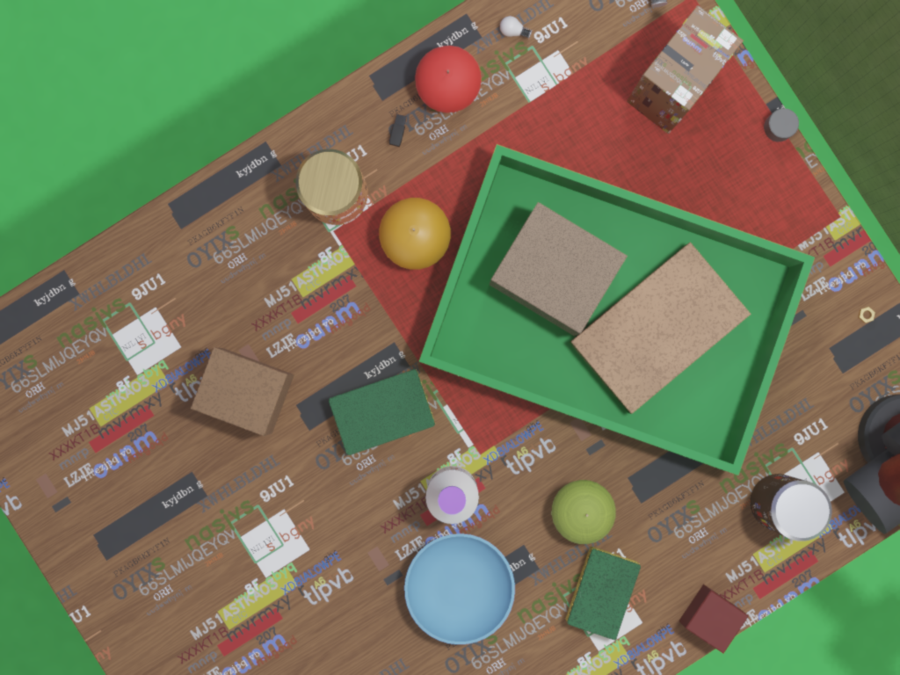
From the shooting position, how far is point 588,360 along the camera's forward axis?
5.437ft

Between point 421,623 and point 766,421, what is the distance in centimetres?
46.7

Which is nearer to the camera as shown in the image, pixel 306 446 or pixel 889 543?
pixel 306 446

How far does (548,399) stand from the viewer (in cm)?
161.6

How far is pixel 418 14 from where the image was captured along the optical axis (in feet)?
7.867

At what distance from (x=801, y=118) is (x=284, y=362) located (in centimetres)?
111.6

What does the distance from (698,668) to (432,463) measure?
89.2cm

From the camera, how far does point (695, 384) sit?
168.8 centimetres

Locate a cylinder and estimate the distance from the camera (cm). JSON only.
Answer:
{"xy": [781, 125], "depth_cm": 166.9}

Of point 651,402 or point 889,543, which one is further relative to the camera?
point 889,543

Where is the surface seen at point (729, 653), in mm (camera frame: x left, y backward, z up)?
(-458, -2365, -519)

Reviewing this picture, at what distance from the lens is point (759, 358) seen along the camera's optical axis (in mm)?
1676

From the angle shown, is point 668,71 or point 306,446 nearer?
point 668,71

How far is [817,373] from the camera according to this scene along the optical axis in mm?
1691

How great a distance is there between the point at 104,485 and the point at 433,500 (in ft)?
1.328

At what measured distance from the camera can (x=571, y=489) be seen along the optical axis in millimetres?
1636

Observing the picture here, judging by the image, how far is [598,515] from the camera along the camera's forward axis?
1.622 metres

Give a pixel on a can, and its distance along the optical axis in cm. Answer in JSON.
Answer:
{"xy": [331, 186], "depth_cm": 158.9}

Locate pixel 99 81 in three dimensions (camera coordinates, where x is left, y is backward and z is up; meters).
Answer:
(0.583, -2.396, 0.426)
